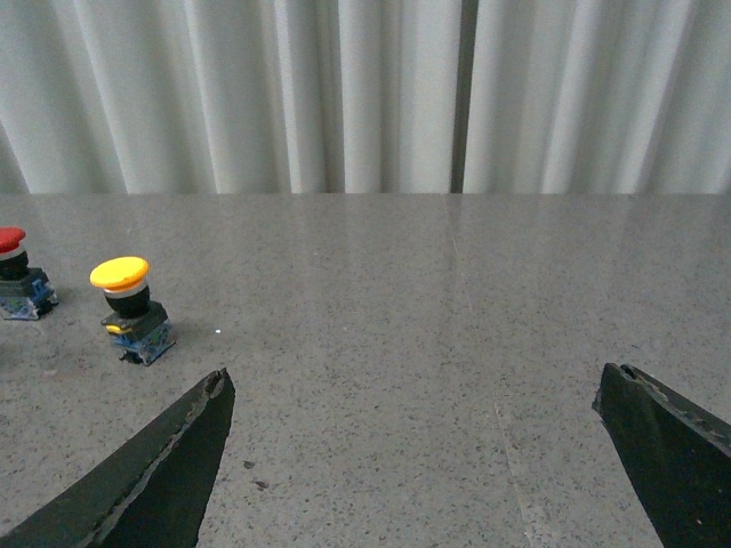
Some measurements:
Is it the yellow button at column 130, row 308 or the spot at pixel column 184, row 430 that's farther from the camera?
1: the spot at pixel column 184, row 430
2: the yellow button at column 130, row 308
2

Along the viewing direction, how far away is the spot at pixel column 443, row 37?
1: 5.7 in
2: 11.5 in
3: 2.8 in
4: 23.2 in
4

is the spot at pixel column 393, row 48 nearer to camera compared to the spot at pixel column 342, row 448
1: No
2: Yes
1

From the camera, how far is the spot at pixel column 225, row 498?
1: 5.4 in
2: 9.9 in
2

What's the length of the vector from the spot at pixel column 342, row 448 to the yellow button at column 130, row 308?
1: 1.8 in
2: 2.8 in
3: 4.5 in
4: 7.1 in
4

